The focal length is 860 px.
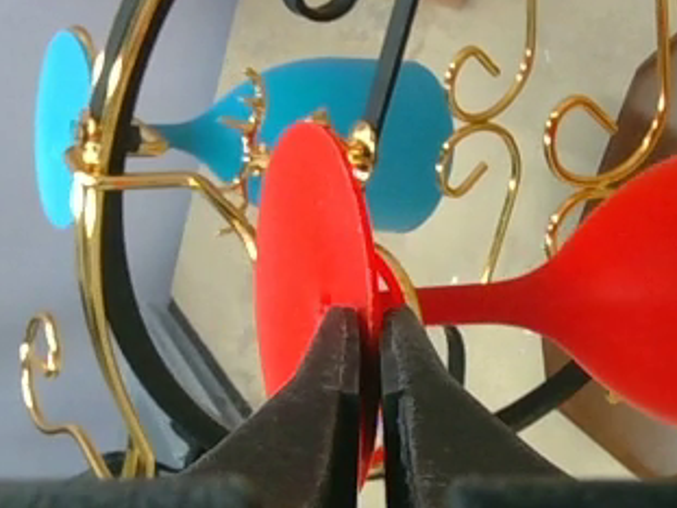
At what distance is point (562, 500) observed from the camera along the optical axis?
0.111 feet

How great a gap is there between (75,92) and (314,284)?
0.629ft

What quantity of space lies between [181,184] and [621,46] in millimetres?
284

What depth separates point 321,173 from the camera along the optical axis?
6.34 inches

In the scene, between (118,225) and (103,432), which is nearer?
(118,225)

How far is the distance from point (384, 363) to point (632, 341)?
0.07 meters

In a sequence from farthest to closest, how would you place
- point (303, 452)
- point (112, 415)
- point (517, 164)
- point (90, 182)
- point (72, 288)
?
point (112, 415) → point (72, 288) → point (517, 164) → point (90, 182) → point (303, 452)

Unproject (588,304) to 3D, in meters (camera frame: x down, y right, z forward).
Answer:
(0.010, 0.049, 0.165)

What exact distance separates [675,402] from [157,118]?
0.77 metres

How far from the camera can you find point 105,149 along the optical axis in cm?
24.0

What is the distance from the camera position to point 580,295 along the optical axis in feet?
0.54

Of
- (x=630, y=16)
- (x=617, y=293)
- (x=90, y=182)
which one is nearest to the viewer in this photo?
(x=617, y=293)

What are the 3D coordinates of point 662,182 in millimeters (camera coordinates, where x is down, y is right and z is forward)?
(-15, 66, 171)

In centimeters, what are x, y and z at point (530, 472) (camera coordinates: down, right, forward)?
(2.0, 1.8, 7.9)

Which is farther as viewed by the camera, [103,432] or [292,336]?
[103,432]

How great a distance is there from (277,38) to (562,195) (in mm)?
371

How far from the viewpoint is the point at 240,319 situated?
79.6 cm

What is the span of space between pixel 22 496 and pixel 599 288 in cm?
14.4

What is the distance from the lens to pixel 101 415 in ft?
3.35

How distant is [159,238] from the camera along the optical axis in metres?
0.94

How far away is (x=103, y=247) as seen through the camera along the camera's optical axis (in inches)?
9.96

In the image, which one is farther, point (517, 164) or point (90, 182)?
point (517, 164)

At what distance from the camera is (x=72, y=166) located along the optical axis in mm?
247
